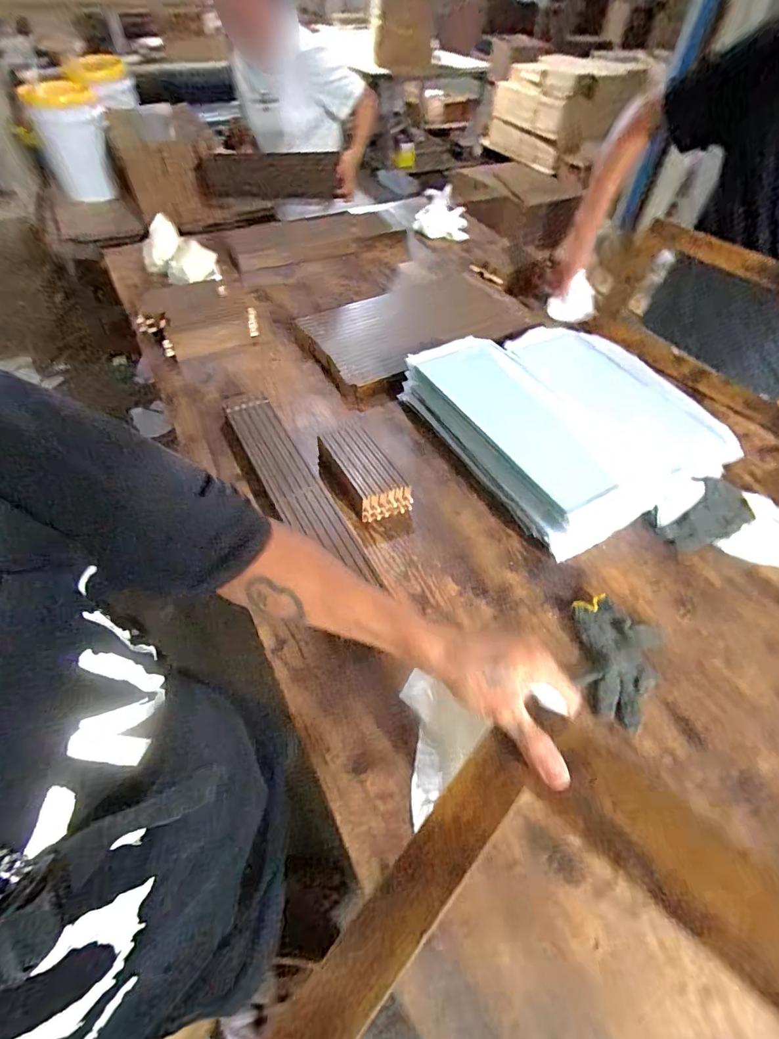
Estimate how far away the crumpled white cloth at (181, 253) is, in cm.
130.3
